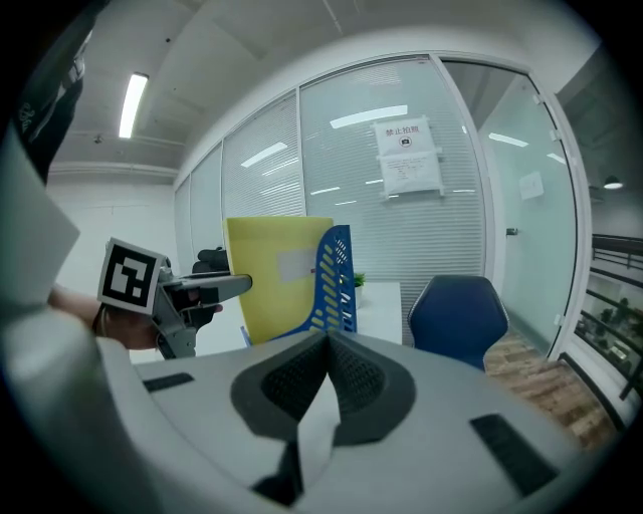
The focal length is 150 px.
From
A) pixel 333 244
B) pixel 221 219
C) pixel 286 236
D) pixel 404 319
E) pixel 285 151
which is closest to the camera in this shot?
pixel 286 236

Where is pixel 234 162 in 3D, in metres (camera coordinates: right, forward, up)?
(-0.974, 1.305, 0.995)

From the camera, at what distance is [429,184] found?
0.68 meters

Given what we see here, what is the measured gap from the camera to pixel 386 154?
74.6 cm

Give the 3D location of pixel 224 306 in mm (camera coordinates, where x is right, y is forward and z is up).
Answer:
(-524, 670, -258)

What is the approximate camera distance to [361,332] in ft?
1.37

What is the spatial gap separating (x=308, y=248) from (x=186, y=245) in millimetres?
3023

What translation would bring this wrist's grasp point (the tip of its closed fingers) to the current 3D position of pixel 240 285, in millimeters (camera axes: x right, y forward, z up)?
(-115, 89, 11)

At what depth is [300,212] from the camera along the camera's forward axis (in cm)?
103.9

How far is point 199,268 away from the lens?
1363 mm

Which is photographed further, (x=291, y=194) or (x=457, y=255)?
(x=291, y=194)

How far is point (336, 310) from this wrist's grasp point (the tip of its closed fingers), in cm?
24.4

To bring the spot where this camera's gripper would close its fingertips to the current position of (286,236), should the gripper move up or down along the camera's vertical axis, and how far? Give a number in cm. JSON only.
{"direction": "up", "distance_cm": 9.1}

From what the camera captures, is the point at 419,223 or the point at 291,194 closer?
the point at 419,223

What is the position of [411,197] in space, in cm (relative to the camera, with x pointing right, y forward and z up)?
(46.5, 74.5, 32.6)

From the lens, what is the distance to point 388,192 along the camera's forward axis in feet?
2.58

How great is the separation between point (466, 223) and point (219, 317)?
1300mm

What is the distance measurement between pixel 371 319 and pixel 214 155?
2.44 metres

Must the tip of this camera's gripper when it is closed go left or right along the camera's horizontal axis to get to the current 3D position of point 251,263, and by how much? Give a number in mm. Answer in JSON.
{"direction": "left", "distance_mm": 118}

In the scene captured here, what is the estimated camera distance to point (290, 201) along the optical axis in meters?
1.06

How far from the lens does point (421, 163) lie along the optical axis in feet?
2.22

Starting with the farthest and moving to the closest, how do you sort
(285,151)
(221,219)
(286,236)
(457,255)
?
(221,219)
(285,151)
(457,255)
(286,236)

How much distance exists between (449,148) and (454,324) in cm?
91.4

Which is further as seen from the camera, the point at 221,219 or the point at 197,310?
the point at 221,219

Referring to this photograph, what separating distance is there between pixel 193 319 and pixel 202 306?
37 mm

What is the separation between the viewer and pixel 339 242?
13.55 inches

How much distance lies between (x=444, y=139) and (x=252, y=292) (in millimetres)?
1135
